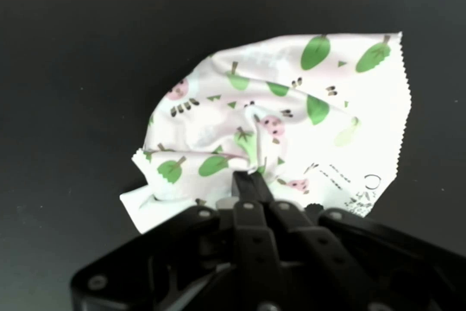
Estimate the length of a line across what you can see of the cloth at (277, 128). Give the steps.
True size ≈ 15.1 cm
Edges: (145, 139), (405, 119)
Size in the image = sqrt((405 - 145)^2 + (139 - 119)^2) = 261 px
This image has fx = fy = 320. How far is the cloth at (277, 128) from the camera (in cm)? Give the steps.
Distance = focal length * true size / size in the image = 320 * 15.1 / 261 = 18.5 cm
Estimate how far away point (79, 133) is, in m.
0.207
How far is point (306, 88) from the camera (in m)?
0.177
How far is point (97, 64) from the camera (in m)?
0.183
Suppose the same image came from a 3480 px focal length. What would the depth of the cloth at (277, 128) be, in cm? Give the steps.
Distance = focal length * true size / size in the image = 3480 * 15.1 / 261 = 201.3 cm
